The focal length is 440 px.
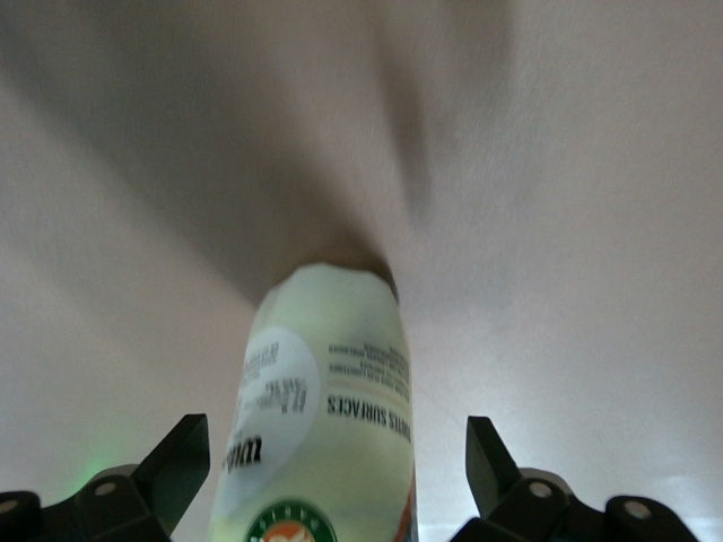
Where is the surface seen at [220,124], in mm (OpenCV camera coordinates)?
(-50, -52, 151)

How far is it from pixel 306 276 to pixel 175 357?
0.12 meters

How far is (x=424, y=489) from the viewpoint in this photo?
1.458 ft

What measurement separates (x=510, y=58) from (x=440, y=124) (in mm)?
29

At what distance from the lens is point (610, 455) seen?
368mm

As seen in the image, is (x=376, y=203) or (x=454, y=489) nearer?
(x=376, y=203)

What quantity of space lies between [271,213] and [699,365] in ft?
0.86

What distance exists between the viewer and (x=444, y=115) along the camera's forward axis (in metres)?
0.15

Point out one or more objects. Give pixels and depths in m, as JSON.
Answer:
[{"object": "labelled can", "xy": [322, 407], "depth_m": 0.144}]

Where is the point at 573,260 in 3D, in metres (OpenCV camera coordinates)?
(0.094, -0.007, 0.196)

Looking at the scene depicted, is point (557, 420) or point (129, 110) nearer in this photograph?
point (129, 110)

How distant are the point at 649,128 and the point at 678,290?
0.10 metres

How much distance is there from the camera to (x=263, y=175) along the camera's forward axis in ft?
0.55

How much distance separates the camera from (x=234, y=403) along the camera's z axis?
1.017ft

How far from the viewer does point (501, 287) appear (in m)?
0.21

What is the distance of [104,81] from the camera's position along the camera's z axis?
0.14 m

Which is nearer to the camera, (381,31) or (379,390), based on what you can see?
(381,31)

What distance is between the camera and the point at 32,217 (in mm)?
184
